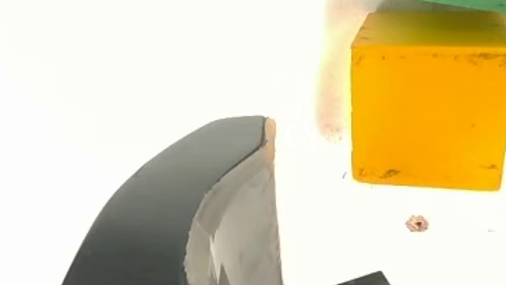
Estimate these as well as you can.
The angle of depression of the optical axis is 57 deg.
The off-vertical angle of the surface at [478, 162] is 89 deg.
